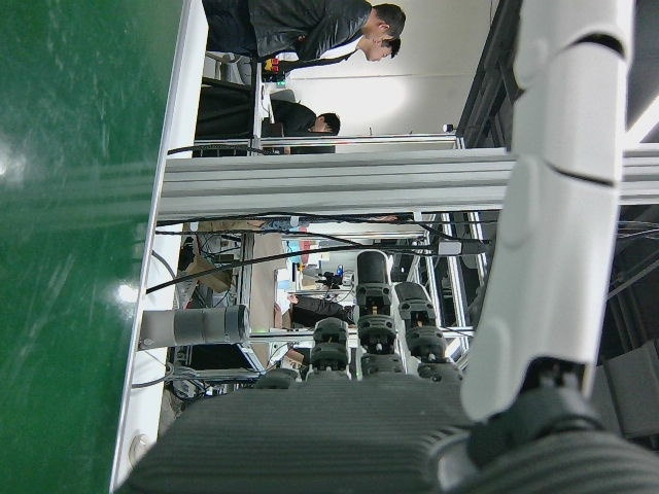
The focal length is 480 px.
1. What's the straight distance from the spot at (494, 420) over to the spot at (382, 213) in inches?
A straight line from the spot at (494, 420) to the spot at (382, 213) would be 17.5 inches long.
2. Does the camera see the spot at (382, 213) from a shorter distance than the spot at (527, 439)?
No
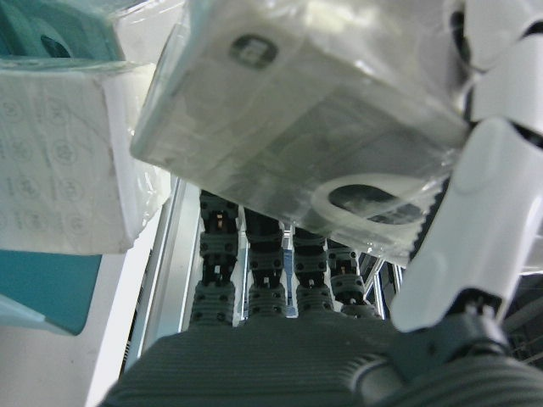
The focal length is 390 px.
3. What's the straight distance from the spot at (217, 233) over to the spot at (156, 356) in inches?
A straight line from the spot at (217, 233) to the spot at (156, 356) would be 2.9 inches long.
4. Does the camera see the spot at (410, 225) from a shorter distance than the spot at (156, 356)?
No
